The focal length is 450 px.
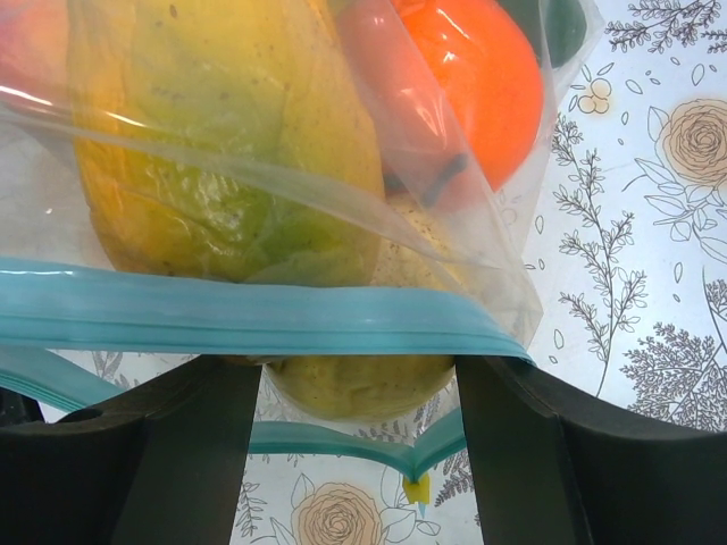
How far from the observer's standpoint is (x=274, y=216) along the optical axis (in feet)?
0.35

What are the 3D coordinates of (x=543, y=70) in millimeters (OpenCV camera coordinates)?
(82, -94, 202)

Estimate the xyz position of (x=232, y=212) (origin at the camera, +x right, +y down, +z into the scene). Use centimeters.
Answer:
(-3.1, -1.5, 10.4)

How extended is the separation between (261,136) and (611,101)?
17.5 centimetres

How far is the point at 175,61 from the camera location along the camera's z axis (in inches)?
3.82

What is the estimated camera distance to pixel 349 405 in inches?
5.09

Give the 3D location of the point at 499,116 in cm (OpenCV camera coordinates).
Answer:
(4.6, -5.5, 15.1)

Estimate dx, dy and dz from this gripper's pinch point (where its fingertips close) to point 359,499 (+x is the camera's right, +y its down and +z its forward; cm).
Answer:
(-0.1, 8.0, 5.0)

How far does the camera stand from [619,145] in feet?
0.65

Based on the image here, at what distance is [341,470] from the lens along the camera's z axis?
0.657 ft

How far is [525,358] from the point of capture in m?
0.11

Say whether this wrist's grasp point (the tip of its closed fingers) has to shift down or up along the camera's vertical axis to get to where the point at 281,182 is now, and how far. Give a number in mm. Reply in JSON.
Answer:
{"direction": "up", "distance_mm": 41}

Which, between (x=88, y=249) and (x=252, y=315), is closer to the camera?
(x=252, y=315)

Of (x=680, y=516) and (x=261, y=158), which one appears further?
(x=261, y=158)

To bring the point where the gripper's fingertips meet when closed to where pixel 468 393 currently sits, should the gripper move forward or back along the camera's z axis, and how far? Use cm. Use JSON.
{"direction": "back", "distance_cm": 2.2}

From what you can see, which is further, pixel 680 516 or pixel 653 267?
pixel 653 267

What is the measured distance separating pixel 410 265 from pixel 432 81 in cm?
6.0

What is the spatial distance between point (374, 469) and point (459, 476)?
0.123ft

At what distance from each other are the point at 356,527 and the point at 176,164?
0.17 metres

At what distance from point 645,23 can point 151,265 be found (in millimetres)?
232

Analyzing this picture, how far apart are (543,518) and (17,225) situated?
0.859 feet

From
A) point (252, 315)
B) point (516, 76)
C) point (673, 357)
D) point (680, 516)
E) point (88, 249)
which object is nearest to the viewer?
point (680, 516)

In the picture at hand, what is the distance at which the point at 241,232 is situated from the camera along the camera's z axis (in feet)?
0.35

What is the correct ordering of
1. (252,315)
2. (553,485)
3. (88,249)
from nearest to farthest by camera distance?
(553,485) → (252,315) → (88,249)

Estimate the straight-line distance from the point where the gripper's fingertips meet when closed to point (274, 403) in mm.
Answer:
78

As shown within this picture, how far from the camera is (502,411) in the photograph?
0.313 feet

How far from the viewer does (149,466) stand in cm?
6.8
